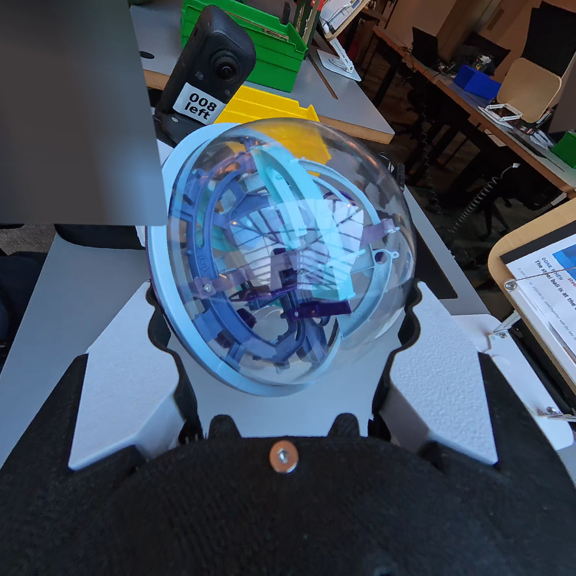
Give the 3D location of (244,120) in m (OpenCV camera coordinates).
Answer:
(-0.100, -0.386, 0.556)

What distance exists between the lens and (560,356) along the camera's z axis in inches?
10.90

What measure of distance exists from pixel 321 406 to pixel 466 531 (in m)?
0.293

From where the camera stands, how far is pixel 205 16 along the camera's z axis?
0.169m

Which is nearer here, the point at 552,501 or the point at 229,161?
the point at 552,501

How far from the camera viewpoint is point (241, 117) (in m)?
0.551

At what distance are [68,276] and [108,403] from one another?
0.342 meters

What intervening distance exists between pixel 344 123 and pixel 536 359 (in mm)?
764

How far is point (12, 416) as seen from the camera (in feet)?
0.748

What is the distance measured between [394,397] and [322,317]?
0.172 feet

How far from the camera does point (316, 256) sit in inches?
4.23

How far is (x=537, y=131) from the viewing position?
5.244ft

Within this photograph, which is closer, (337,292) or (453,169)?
(337,292)

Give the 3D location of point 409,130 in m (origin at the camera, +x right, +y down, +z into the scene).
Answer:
(1.362, -1.773, 2.713)

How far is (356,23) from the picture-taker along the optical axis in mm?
3192

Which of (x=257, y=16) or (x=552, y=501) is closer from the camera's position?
(x=552, y=501)

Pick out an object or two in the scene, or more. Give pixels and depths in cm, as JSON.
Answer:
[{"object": "maze ball", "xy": [289, 249], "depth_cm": 10.7}, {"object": "yellow bin", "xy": [265, 106], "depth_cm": 54.8}, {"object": "green bin", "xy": [268, 46], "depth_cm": 58.1}]

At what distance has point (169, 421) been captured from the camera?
0.066 metres
